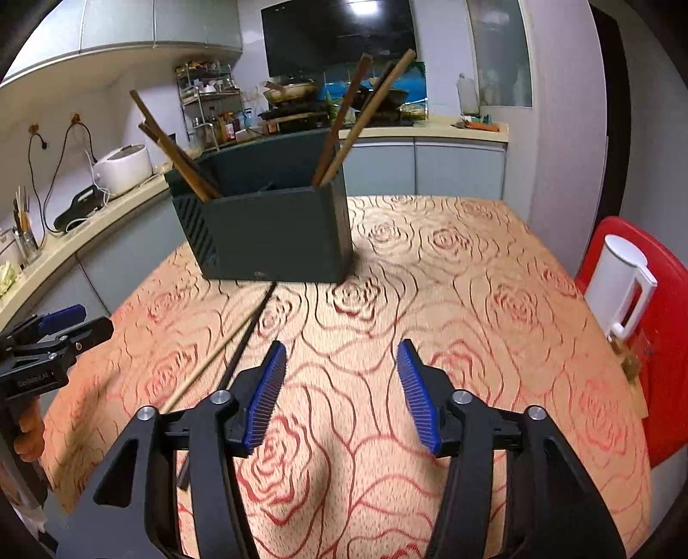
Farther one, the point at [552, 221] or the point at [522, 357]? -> the point at [552, 221]
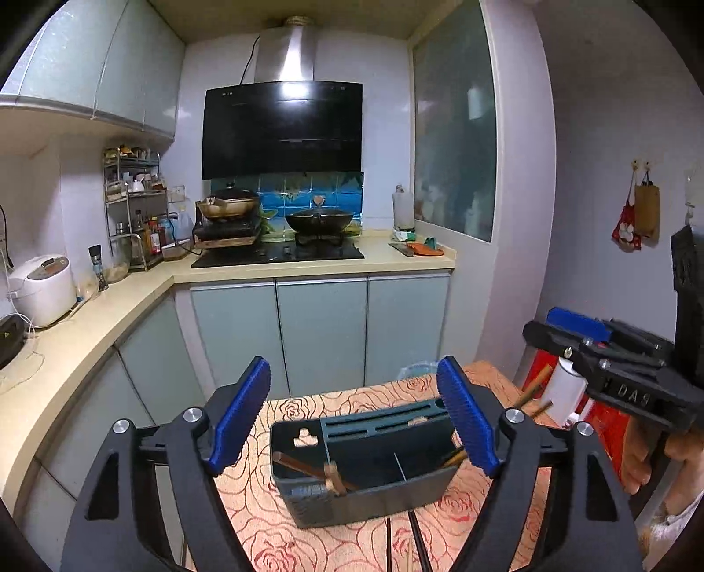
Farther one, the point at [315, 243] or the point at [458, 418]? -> the point at [315, 243]
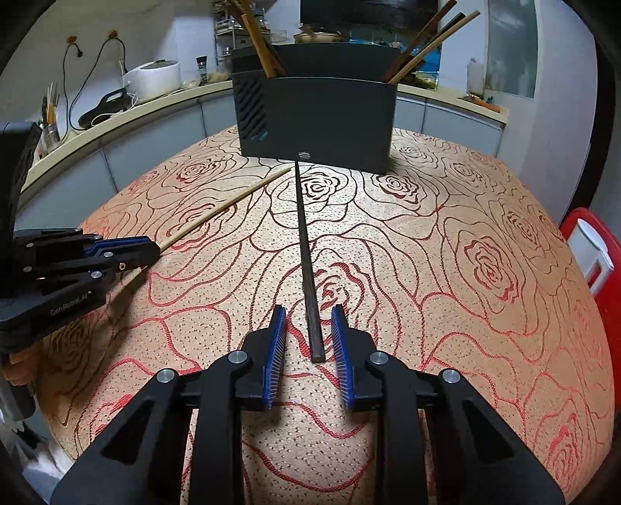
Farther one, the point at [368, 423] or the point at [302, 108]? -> the point at [302, 108]
